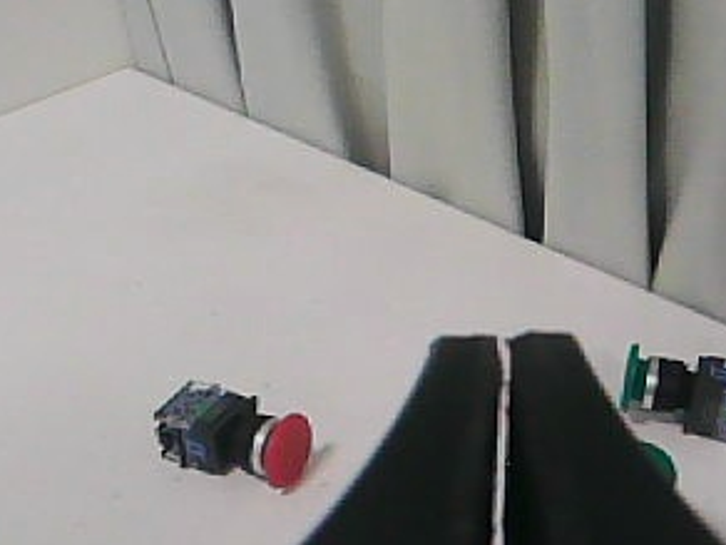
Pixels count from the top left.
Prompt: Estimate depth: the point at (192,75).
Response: Around 102.6 centimeters.

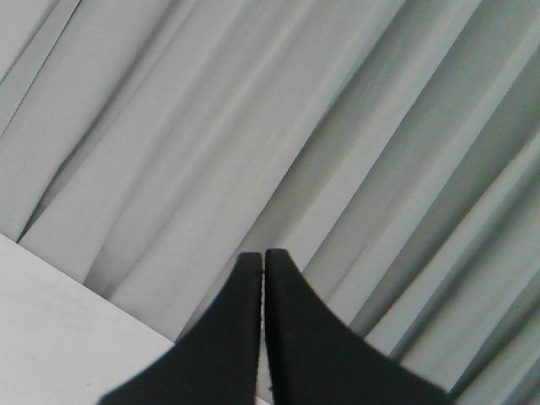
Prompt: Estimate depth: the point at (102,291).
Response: Around 63.3 centimeters.

